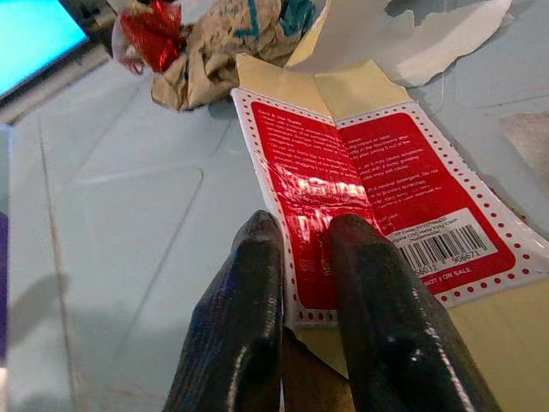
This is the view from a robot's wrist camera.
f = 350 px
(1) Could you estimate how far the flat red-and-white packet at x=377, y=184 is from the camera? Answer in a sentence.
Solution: Looking through the camera, the flat red-and-white packet at x=377, y=184 is about 12.3 cm away.
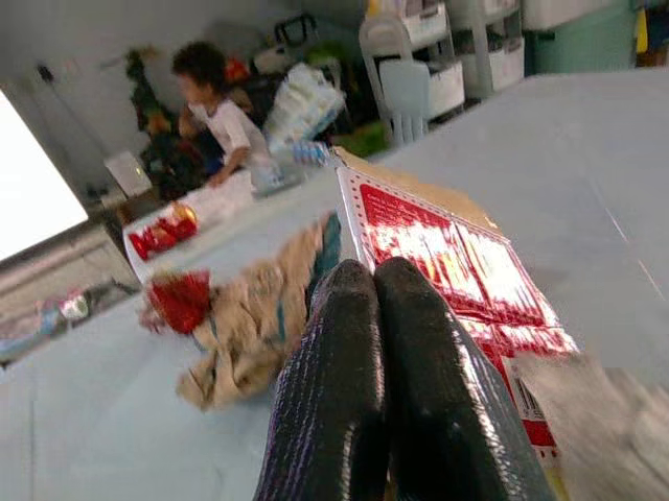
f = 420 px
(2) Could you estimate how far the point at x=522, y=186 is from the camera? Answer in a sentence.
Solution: Looking through the camera, the point at x=522, y=186 is about 37.3 cm away.
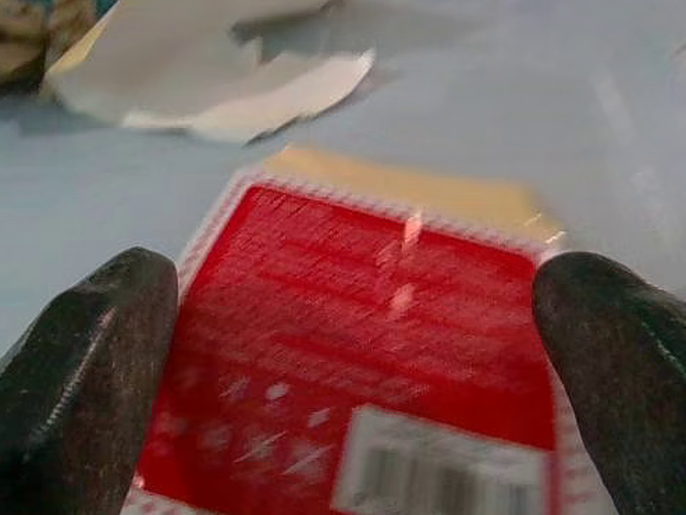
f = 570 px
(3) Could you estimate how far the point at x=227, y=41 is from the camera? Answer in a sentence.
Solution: Looking through the camera, the point at x=227, y=41 is about 20.8 cm away.
